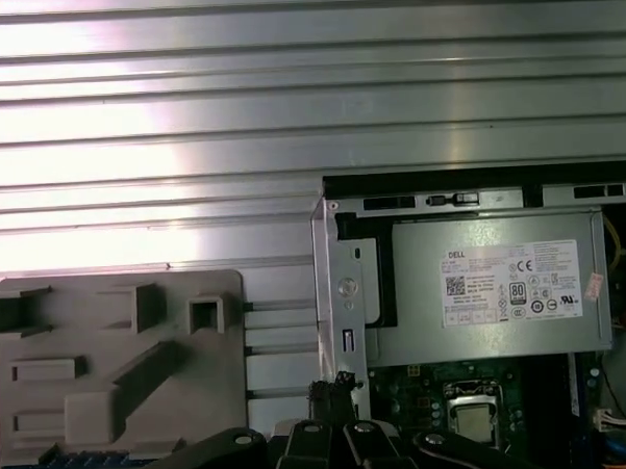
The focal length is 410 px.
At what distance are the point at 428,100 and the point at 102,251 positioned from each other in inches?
13.05

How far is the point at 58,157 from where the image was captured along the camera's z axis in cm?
37.1

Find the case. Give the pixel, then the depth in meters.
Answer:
(336,295), 0.207 meters

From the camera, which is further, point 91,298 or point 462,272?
point 91,298

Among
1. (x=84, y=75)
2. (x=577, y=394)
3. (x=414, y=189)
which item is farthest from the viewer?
(x=84, y=75)

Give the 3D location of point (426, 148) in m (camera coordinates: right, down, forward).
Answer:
(0.106, -0.081, 0.387)

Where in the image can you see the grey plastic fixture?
(96, 380)

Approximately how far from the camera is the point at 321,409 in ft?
0.487

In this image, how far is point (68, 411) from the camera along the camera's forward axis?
8.81 inches

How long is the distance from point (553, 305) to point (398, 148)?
20.6 centimetres

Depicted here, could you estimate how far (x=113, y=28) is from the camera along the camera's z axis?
0.378m

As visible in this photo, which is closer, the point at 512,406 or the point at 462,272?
the point at 462,272

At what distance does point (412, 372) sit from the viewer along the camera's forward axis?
0.356 metres

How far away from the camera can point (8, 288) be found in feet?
1.180

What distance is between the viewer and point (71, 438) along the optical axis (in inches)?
8.77

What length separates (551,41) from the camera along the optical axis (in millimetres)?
397

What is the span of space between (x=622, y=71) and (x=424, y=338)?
362 millimetres

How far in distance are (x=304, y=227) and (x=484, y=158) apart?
18.1 centimetres

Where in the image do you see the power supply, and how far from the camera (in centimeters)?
(492, 291), 22.5 centimeters

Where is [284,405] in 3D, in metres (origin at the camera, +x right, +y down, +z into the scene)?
(-0.025, 0.155, 0.371)
